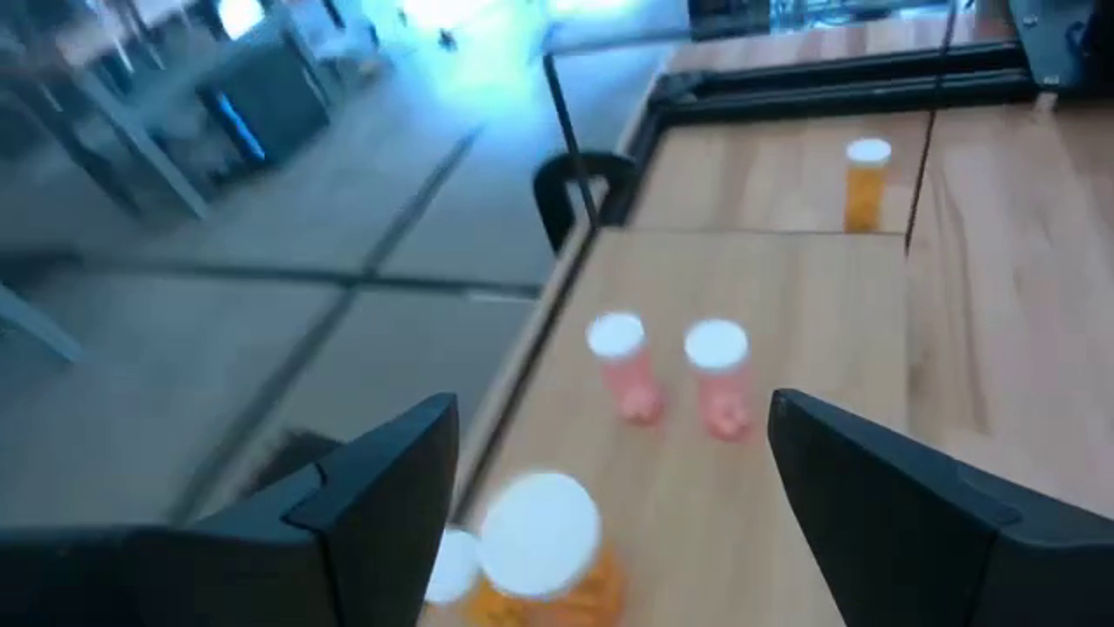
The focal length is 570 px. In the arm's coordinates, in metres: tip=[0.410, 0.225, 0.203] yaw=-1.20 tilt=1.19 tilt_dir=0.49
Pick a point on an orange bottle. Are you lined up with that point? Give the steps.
Orange bottle: pixel (543, 558)
Going straight down, the gripper lands: below the picture
Offset right in the picture ≈ -0.046 m
Offset up in the picture ≈ 0.018 m
Picture right, in the arm's axes = (cos(yaw), sin(yaw)) = (cos(-1.20), sin(-1.20)) = (0.362, -0.932)
Picture up, in the arm's axes = (-sin(yaw), cos(yaw)) = (0.932, 0.362)
Move = offset right × picture right + offset up × picture up = -0.046 × (0.362, -0.932) + 0.018 × (0.932, 0.362) = (0.000, 0.049) m
Target = tip + move = (0.410, 0.225) + (0.000, 0.049) = (0.410, 0.274) m
Distance to move = √(0.000² + 0.049²) = 0.049 m
Lined up (within 0.02 m)? 0.049 ≥ 0.02, so no
